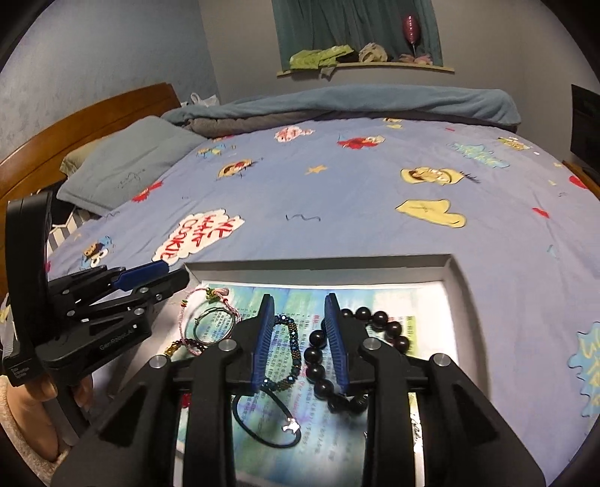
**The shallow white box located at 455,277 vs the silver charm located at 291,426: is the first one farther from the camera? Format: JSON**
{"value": true}

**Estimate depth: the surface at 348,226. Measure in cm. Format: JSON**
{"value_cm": 29.0}

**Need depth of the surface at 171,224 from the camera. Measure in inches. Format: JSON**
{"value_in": 16.2}

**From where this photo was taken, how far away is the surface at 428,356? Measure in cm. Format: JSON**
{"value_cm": 13.9}

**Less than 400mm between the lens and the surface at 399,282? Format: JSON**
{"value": true}

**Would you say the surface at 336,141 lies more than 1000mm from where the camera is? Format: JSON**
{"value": false}

